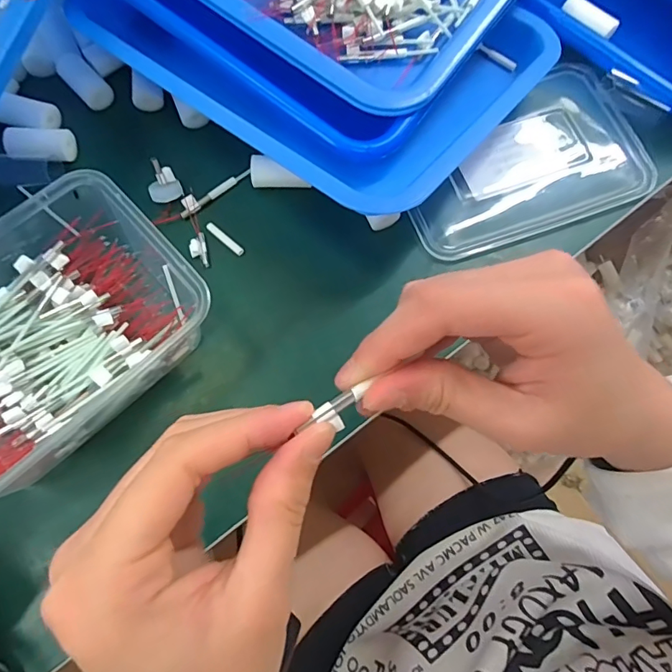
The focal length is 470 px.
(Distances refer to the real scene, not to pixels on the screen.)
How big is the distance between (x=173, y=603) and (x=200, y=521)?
0.164ft

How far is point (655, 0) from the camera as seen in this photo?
36.4 cm

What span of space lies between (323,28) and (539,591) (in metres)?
0.41

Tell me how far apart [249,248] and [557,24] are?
0.28 metres

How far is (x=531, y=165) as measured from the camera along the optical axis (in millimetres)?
322

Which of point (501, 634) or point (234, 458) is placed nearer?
point (234, 458)

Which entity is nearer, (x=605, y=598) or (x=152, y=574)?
(x=152, y=574)

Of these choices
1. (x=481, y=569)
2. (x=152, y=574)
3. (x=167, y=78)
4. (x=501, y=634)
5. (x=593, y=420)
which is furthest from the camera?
(x=481, y=569)

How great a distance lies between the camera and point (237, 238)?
0.31 meters

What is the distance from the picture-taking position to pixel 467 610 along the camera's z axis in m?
0.38

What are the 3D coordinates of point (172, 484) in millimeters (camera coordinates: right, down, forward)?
(-45, 41, 130)

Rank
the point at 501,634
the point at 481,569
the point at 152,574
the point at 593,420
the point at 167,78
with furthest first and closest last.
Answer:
the point at 481,569 > the point at 501,634 > the point at 167,78 > the point at 593,420 > the point at 152,574

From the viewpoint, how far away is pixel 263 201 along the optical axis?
0.32 m

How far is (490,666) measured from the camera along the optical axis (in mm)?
314

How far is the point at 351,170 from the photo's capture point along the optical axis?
0.30m

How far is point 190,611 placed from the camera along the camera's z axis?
0.13 m

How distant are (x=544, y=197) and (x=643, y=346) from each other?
19.66 inches

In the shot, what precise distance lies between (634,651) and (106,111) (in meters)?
0.51

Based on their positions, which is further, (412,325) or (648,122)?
(648,122)

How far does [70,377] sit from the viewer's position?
265mm

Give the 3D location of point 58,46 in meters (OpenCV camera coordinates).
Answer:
(-0.200, -0.209, 0.340)

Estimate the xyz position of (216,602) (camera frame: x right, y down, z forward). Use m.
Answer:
(-0.033, 0.074, 0.132)

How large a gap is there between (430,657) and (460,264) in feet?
0.94
